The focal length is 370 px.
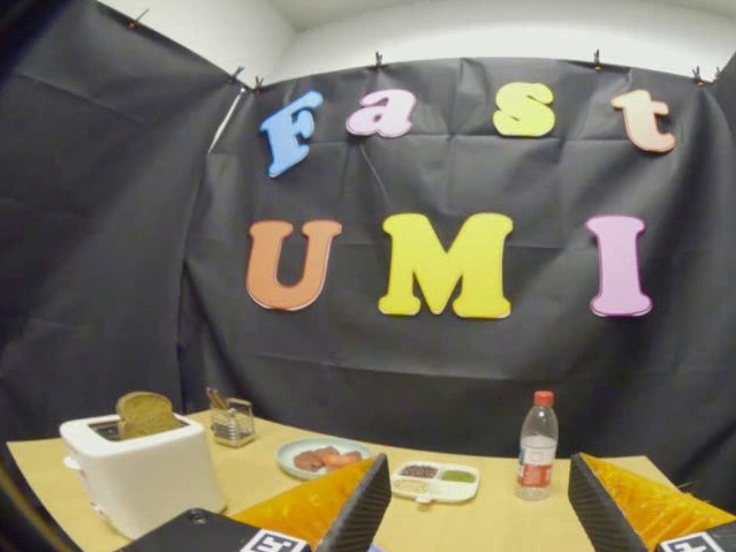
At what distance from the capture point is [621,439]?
2.285 feet

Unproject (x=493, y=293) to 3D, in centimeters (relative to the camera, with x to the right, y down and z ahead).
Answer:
(31.4, 5.0, 89.4)

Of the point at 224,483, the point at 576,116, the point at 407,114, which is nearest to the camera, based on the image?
the point at 224,483

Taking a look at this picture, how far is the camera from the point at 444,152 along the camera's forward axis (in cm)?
101.9

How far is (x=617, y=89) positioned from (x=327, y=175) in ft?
3.298

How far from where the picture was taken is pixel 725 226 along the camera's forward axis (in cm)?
63.3

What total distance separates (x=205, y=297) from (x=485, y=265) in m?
0.888

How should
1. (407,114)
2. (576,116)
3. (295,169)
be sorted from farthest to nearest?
(295,169) > (407,114) > (576,116)

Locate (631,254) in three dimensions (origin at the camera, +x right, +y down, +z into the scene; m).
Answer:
(0.653, -0.074, 0.761)

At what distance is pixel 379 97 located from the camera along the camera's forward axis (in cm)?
114.4

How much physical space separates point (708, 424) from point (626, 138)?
97.9 centimetres

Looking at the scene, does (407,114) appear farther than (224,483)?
Yes

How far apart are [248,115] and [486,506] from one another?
62.60 inches

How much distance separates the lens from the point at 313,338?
1040 mm

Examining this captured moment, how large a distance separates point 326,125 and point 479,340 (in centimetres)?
95.4

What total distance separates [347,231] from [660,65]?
1343mm

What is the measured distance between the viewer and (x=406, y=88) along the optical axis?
1124 mm

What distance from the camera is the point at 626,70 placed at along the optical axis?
861 millimetres

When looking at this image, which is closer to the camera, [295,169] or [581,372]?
[581,372]

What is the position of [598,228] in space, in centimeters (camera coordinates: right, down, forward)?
(57.6, -14.9, 80.9)

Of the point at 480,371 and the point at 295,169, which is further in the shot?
the point at 295,169

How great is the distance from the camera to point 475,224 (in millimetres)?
950

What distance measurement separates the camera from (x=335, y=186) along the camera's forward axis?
1.127 m
